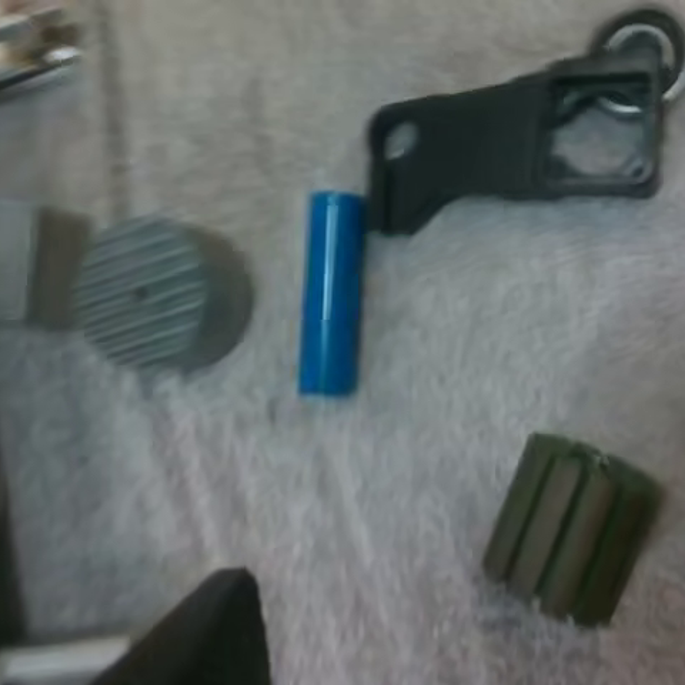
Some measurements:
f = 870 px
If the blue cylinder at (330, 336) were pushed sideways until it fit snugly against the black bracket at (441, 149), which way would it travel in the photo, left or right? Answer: Right.
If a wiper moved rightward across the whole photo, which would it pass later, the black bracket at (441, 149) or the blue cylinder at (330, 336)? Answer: The black bracket.
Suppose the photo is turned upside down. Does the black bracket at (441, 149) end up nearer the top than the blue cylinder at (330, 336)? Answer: No.
